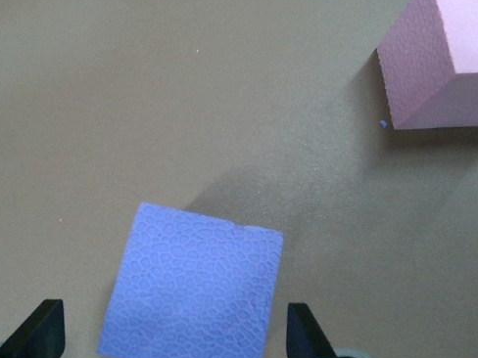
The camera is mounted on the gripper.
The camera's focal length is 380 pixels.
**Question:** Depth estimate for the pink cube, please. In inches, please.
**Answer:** 6.8 inches

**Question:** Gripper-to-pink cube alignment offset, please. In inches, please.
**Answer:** 4.9 inches to the right, 4.8 inches up

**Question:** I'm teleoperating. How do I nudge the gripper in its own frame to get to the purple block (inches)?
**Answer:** 0.3 inches to the right, 0.7 inches up, 0.9 inches back

